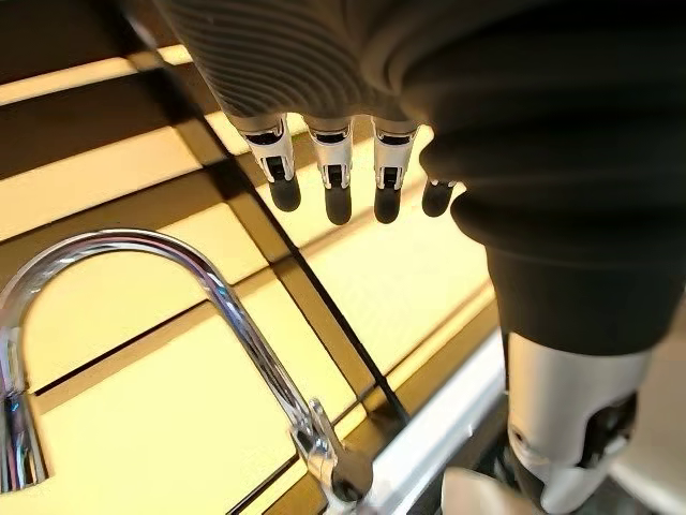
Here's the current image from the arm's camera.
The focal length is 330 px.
1. I'm checking: the surface at [481, 37] further than 20 millimetres from the camera?
Yep
2. Depth estimate for the surface at [526, 153], please.
45 millimetres
3. Does the surface at [267, 116] fall at a range of less than 40 millimetres from the camera?
Nope
4. Distance of the surface at [391, 27] from the lens?
43 millimetres
5. What depth does the camera see the surface at [527, 150] at?
45 millimetres
